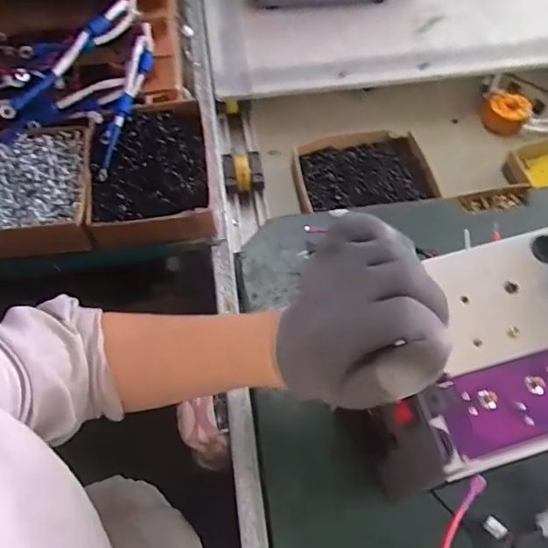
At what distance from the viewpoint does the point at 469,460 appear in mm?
329

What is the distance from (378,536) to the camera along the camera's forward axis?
41.7cm

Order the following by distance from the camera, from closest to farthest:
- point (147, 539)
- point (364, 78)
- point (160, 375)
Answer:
point (160, 375) < point (147, 539) < point (364, 78)

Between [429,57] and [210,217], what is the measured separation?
42.1 cm

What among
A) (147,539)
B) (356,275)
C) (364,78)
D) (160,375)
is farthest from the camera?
(364,78)

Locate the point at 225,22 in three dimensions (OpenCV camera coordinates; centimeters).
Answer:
(-7.5, -39.1, 80.4)

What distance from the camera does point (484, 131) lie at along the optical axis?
2.555 feet

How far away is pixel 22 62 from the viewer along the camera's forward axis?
0.553m

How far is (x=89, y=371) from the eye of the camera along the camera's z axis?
1.309 feet

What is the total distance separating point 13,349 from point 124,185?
270 mm

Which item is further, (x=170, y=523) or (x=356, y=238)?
(x=170, y=523)

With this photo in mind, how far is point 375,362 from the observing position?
0.915ft

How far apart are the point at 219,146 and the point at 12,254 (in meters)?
0.285

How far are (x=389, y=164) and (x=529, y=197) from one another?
182 millimetres

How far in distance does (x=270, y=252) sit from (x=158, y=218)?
0.123 metres

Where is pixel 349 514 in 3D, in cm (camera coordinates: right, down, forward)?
(6.3, 19.9, 42.9)

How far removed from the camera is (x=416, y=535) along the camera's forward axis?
1.334ft

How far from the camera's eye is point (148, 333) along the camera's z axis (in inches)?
16.56

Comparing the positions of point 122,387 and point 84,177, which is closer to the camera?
point 122,387

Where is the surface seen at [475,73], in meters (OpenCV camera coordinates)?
(0.289, -0.288, 0.741)

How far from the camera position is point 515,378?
13.92 inches

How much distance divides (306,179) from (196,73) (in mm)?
211

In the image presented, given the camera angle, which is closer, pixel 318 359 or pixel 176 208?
pixel 318 359
